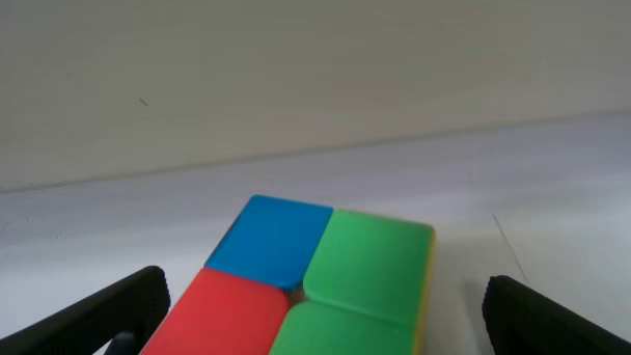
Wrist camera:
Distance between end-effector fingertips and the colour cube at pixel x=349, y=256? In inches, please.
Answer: 0.7 in
